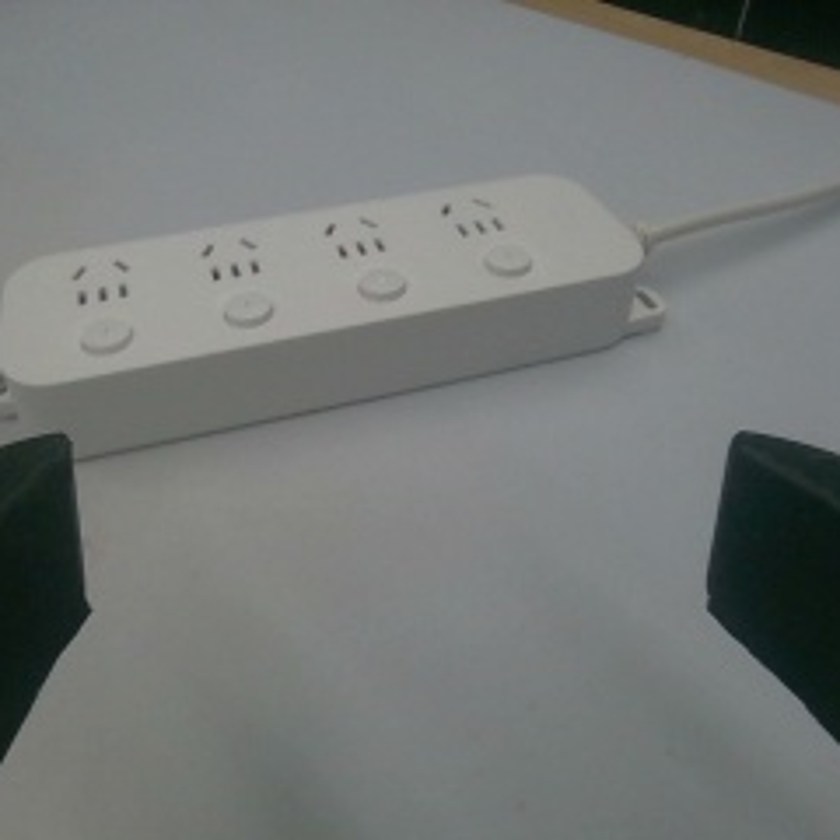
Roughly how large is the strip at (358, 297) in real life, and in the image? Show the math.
Real size: about 20.0 cm
Endpoints: (0, 371), (638, 240)
Size in pixels = sqrt((638 - 0)^2 + (371 - 240)^2) = 651 px
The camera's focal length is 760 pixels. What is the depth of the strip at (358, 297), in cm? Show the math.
Distance from the camera = focal length * real size / size in pixels = 760 * 20.0 / 651 = 23.3 cm
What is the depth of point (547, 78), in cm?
41.0
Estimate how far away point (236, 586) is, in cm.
19.7
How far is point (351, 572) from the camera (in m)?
0.198
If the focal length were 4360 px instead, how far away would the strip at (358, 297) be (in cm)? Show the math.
Distance from the camera = focal length * real size / size in pixels = 4360 * 20.0 / 651 = 133.9 cm
